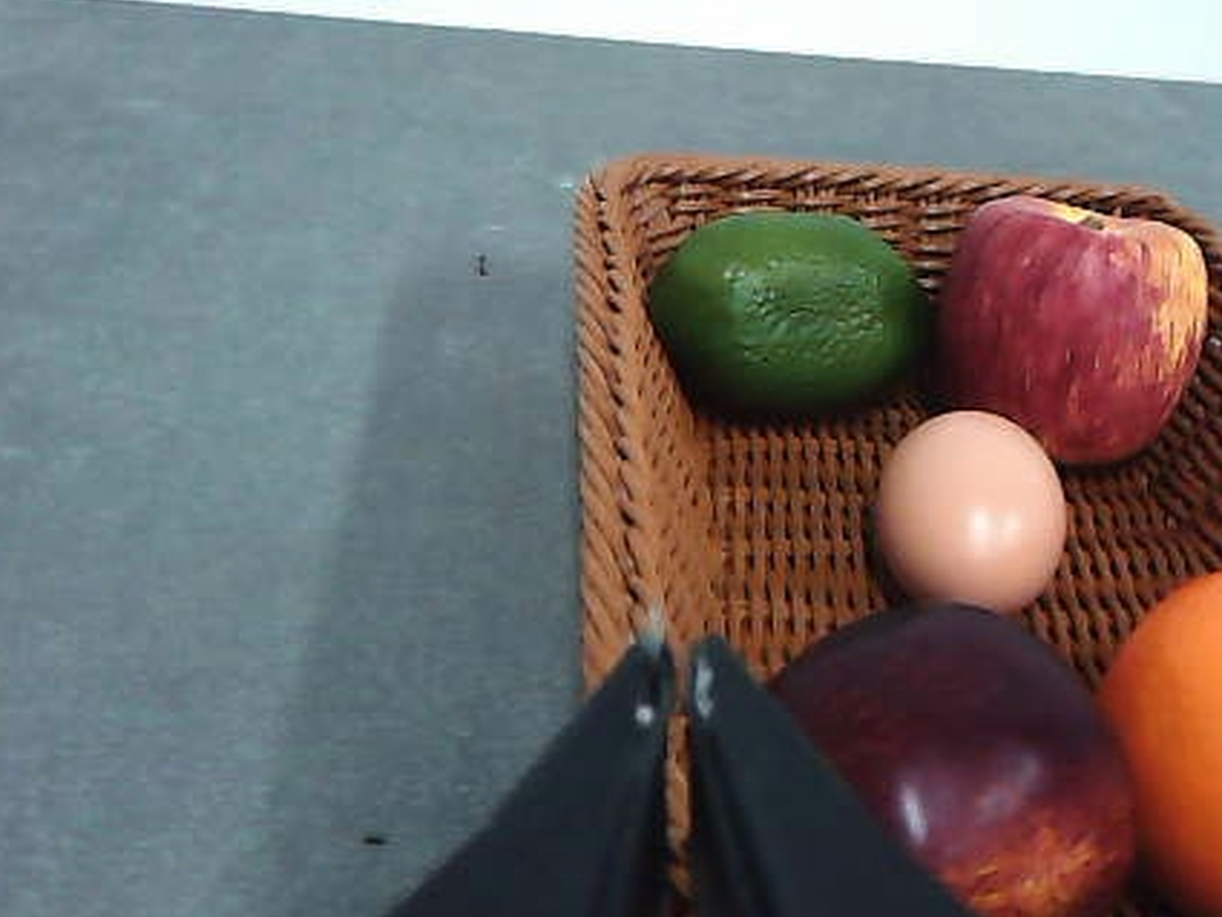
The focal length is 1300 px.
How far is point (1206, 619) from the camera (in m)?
0.24
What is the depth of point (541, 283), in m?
0.46
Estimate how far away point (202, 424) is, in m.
0.37
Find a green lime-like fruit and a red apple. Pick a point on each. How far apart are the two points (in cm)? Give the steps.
Green lime-like fruit: at (789, 309), depth ≈ 34.9 cm
Red apple: at (1076, 326), depth ≈ 33.6 cm
Offset in the image plane ≈ 7.3 cm
Depth offset = 34.9 - 33.6 = 1.3 cm
Distance = sqrt(offset in the image plane^2 + depth offset^2) = sqrt(7.3^2 + 1.3^2) = 7.4 cm
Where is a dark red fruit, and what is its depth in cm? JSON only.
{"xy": [976, 757], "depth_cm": 19.7}
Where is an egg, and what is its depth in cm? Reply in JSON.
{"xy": [970, 507], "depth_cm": 29.1}
